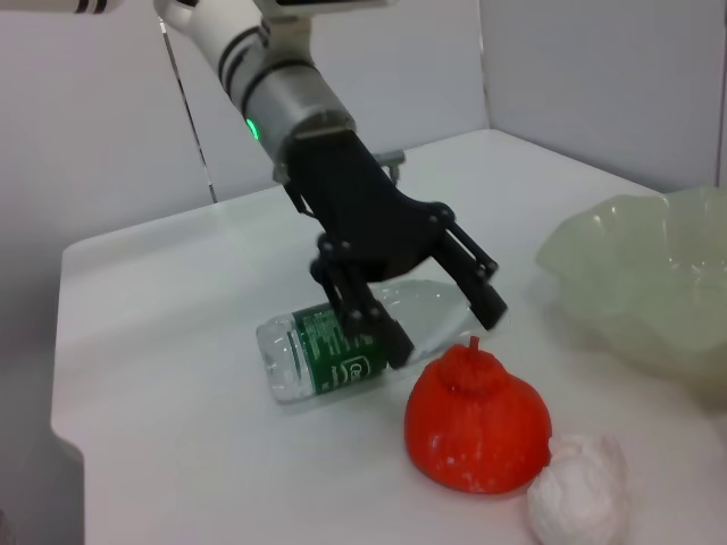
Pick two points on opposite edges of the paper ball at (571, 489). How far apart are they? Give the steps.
Actual span ≈ 5.2 cm
Edge pixels: (527, 489), (631, 489)
Span in pixels = 631 − 527 = 104 px
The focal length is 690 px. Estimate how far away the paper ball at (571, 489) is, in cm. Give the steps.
Distance = focal length × actual span / span in pixels = 690 × 5.2 / 104 = 34.5 cm
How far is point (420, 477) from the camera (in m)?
0.411
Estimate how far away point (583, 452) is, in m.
0.353
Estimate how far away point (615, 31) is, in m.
0.707
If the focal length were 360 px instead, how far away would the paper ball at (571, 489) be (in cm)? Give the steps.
Distance = focal length × actual span / span in pixels = 360 × 5.2 / 104 = 18.0 cm
